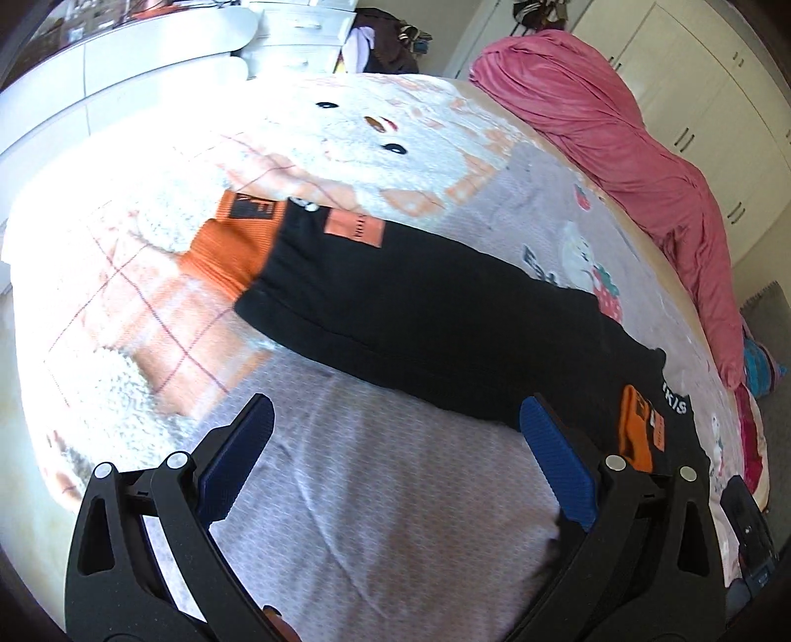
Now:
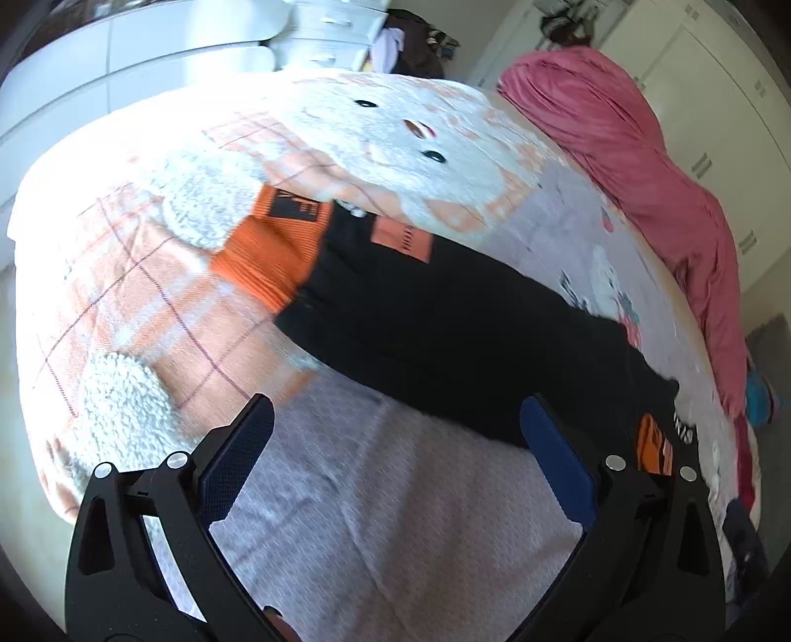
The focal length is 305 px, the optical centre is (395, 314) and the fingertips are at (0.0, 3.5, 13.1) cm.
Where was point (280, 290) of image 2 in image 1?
[238, 281]
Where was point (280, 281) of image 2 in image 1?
[237, 273]
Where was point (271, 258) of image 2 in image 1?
[229, 253]
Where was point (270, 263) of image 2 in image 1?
[228, 259]
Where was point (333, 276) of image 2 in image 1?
[286, 265]
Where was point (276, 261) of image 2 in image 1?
[234, 256]
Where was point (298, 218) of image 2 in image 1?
[256, 217]
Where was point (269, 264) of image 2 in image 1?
[227, 260]
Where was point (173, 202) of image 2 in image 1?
[147, 214]
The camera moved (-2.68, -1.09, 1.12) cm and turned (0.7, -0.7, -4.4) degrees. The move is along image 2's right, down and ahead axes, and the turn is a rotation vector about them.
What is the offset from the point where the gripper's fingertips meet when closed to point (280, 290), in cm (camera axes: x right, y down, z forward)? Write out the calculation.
Match in image 1: (238, 281)
Lens distortion: too large to triangulate
Estimated depth ≈ 14.0 cm
Right of the camera ≈ -5.5 cm
Down from the camera ≈ -1.2 cm
Offset = (right, down, depth) - fingertips = (-5.5, -1.2, 14.0) - (0.0, 3.5, 13.1) = (-5.5, -4.7, 0.9) cm
Is that point where the fingertips would close? no
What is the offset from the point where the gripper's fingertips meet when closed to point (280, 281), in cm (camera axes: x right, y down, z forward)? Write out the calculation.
Match in image 1: (237, 273)
Lens distortion: too large to triangulate
Estimated depth ≈ 14.2 cm
Right of the camera ≈ -5.6 cm
Down from the camera ≈ -1.6 cm
Offset = (right, down, depth) - fingertips = (-5.6, -1.6, 14.2) - (0.0, 3.5, 13.1) = (-5.6, -5.1, 1.1) cm
Is that point where the fingertips would close? no
